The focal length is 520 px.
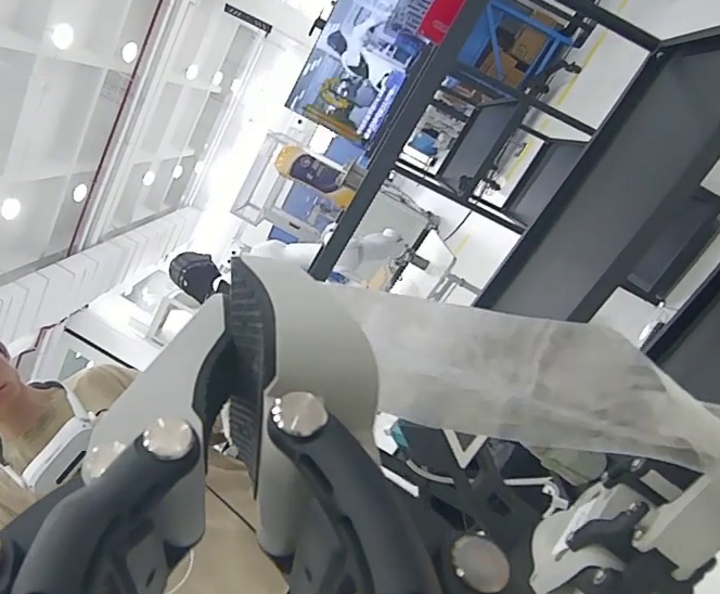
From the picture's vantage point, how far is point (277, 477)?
0.280ft

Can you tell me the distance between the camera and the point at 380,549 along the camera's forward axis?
0.071 meters

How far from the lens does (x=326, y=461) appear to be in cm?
8.1

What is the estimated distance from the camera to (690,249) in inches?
69.51

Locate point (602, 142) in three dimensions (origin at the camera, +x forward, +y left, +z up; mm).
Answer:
(961, -410, 258)

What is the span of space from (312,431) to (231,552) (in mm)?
839

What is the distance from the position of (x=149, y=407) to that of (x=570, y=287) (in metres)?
0.802

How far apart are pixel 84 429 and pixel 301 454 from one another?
0.916 m

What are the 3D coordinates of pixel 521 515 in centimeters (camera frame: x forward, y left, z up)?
(32.1, -8.8, -12.5)

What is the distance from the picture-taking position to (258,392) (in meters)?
0.106

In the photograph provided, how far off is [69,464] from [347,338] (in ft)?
3.009

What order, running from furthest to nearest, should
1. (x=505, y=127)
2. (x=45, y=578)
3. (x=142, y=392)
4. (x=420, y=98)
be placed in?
(x=505, y=127) → (x=420, y=98) → (x=142, y=392) → (x=45, y=578)

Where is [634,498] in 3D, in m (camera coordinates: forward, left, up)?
(0.276, -0.128, -0.096)

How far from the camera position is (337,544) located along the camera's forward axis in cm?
7.5

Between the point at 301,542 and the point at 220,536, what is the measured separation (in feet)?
2.732

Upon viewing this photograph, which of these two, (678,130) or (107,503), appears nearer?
(107,503)

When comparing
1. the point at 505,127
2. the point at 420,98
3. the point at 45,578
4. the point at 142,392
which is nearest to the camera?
the point at 45,578

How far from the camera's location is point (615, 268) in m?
0.745

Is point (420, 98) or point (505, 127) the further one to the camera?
point (505, 127)

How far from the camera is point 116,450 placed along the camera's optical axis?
7.9 cm

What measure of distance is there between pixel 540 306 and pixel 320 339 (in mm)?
834

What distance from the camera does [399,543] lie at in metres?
0.071
